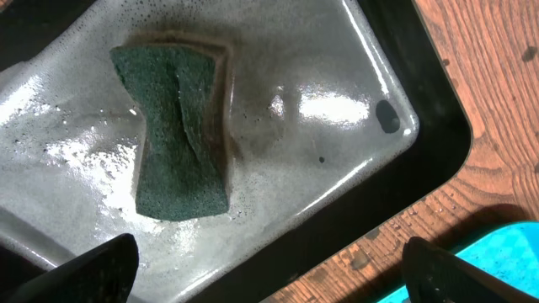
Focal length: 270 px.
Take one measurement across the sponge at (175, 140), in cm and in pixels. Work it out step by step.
Actual size: about 8.9 cm
Edges: (160, 44), (188, 218)
Size in the image = sqrt((188 - 160)^2 + (218 - 44)^2) = 176 px
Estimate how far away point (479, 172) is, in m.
0.20
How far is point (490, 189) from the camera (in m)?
0.21
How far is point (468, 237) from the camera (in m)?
0.21
